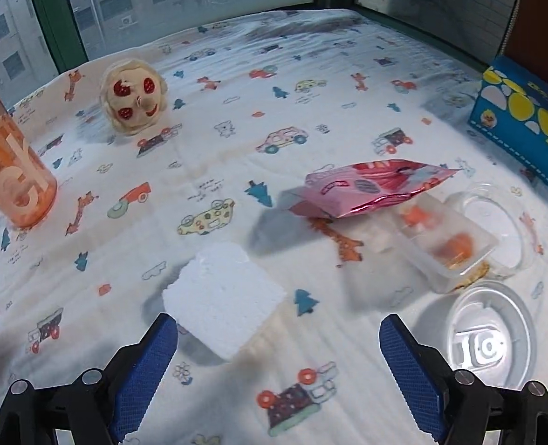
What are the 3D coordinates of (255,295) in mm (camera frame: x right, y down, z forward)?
(-11, 42, 165)

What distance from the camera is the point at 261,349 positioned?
0.169 metres

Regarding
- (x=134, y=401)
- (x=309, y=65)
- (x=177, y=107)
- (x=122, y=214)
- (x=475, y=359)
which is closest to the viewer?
(x=134, y=401)

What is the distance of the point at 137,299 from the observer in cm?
18.9

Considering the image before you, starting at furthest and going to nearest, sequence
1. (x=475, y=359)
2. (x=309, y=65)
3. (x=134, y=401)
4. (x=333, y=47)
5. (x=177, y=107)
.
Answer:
(x=333, y=47) > (x=309, y=65) > (x=177, y=107) > (x=475, y=359) > (x=134, y=401)

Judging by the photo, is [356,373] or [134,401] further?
[356,373]

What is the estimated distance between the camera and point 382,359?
0.527ft

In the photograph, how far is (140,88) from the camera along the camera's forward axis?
10.09 inches

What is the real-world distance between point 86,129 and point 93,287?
0.813ft

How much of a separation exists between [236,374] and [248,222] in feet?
0.373

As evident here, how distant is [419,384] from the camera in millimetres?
71

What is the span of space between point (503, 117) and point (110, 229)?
0.444m

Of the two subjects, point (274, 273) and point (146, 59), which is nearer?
point (274, 273)

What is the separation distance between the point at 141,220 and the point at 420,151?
28.0cm

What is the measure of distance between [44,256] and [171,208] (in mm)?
143

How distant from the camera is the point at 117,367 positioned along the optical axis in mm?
72

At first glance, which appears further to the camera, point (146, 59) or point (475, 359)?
point (146, 59)

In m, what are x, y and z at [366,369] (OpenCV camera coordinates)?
(0.058, 0.092, 0.158)

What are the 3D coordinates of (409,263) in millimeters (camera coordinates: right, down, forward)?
(102, 30, 199)

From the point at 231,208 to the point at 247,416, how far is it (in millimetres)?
156

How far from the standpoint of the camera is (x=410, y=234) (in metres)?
0.212

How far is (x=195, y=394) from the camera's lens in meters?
0.152

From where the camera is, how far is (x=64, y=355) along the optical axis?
0.161 metres
